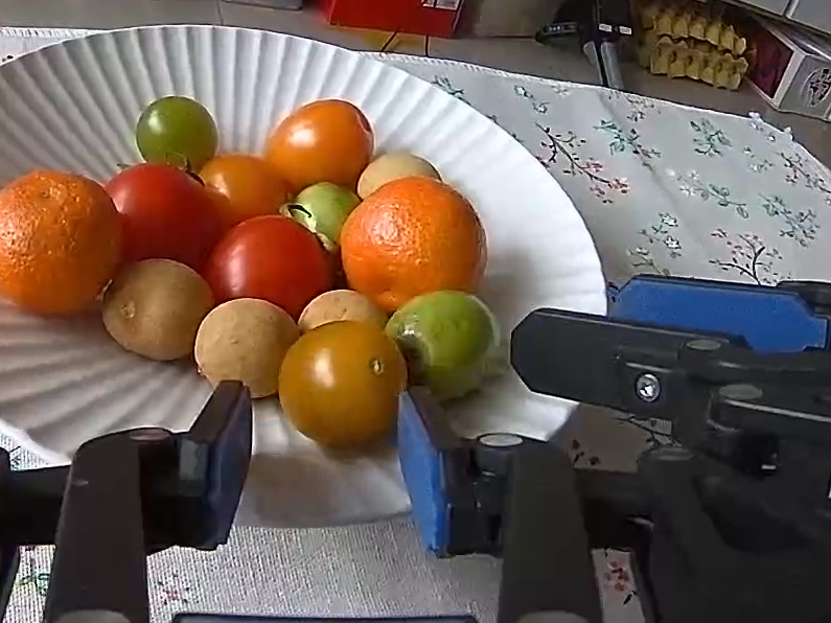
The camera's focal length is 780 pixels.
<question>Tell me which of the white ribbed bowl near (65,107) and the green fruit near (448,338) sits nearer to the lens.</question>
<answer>Pretty sure it's the green fruit.</answer>
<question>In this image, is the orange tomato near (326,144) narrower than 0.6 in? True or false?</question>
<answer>False</answer>
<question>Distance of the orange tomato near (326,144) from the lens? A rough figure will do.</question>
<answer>It's 25 cm away.</answer>
